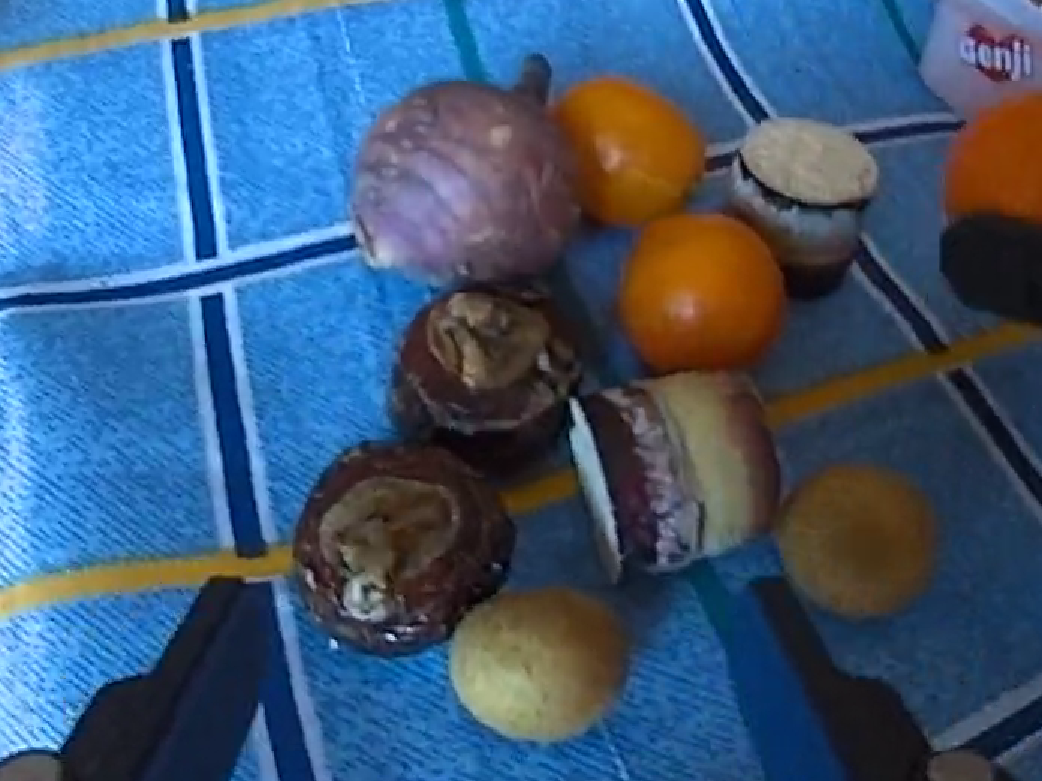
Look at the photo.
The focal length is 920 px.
The estimated width of the small greenish-brown fruit at (541, 659) is 0.027 m.
Straight-line distance, the brown round fruit at (858, 530) to the small greenish-brown fruit at (541, 659): 0.059 m.
